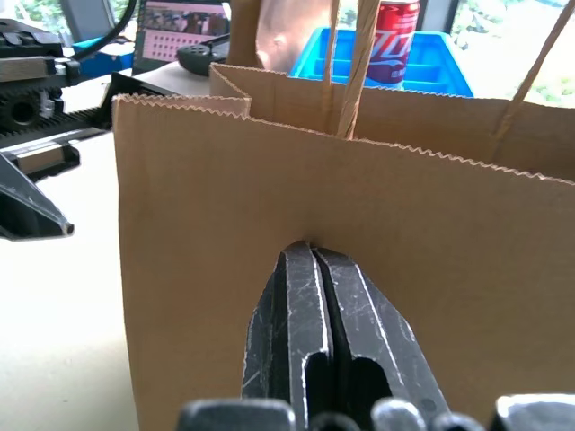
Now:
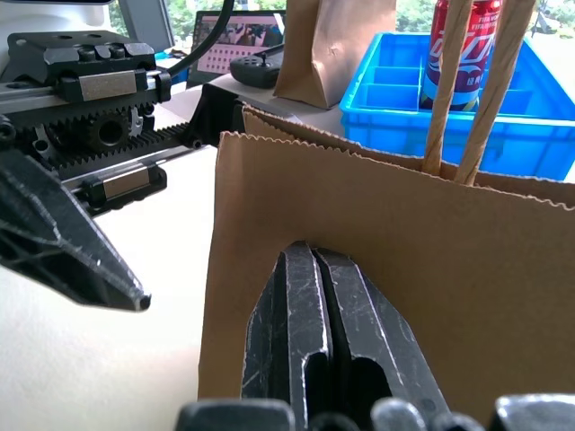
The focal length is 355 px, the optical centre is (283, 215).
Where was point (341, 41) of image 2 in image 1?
[284, 34]
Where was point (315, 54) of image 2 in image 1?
[259, 45]
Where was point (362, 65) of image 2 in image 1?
[303, 56]
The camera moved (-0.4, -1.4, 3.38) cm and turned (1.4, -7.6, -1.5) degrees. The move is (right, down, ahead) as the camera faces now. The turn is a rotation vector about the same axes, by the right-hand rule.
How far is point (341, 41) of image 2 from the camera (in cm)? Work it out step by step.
In image 1: (284, 34)
Lens distortion: small
With the camera's turn undone = (284, 34) rotated by (-1.4, 7.6, 1.5) degrees = (336, 44)
Shift in x = 336 − 341 = -5 px, too small to triangulate
Depth ≈ 51.7 cm
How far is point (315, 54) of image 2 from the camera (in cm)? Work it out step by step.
In image 1: (259, 45)
Lens distortion: small
With the camera's turn undone = (259, 45) rotated by (-1.4, 7.6, 1.5) degrees = (310, 55)
Shift in x = 310 − 315 = -5 px, too small to triangulate
Depth ≈ 49.1 cm
